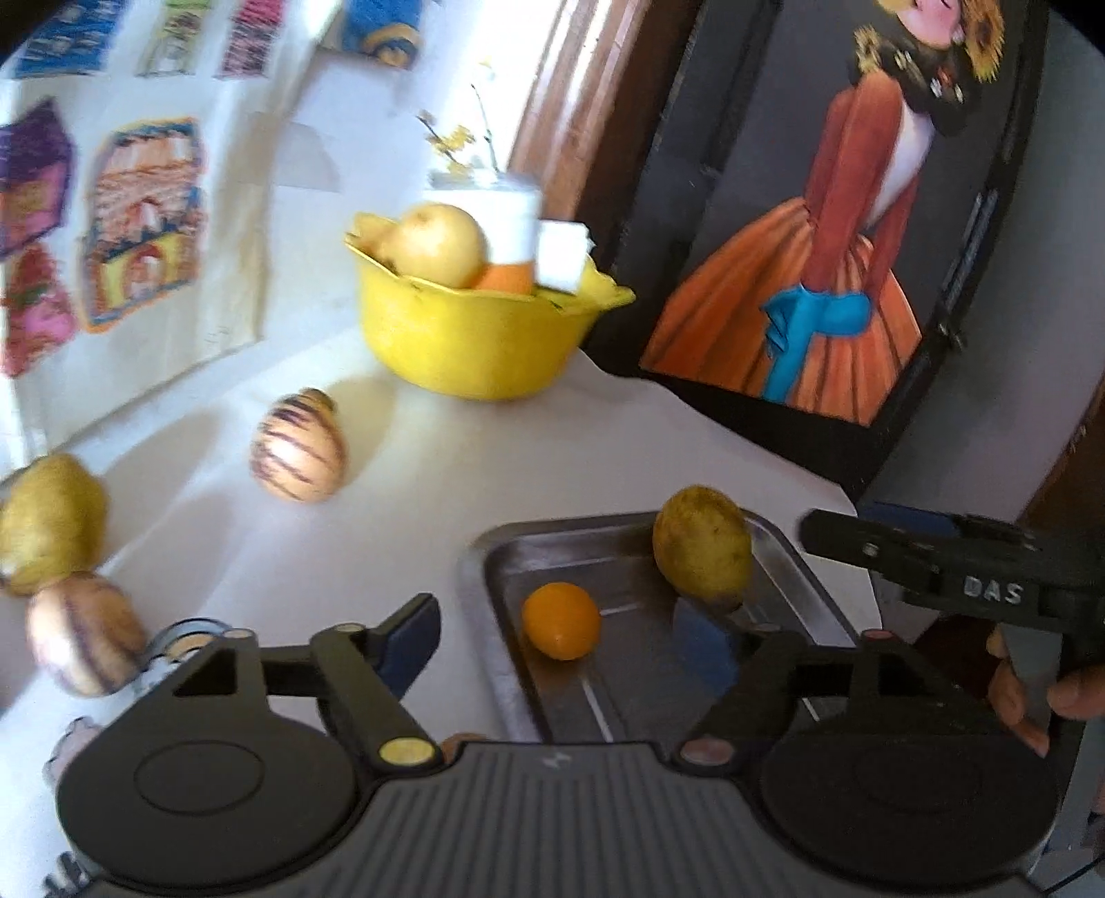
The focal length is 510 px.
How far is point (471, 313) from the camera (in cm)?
28.9
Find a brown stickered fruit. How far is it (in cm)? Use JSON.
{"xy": [297, 450], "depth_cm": 21.8}
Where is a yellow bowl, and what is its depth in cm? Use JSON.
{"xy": [474, 344], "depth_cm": 31.2}
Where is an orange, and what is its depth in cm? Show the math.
Pixel: (561, 619)
Edges: (539, 588), (584, 655)
Size in pixels = √((584 - 539)² + (655 - 588)²) = 81 px
Real size ≈ 3.4 cm
Distance = focal length · real size / size in pixels = 510 · 3.4 / 81 = 21.4 cm
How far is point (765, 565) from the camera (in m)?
0.30
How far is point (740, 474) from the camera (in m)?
0.41
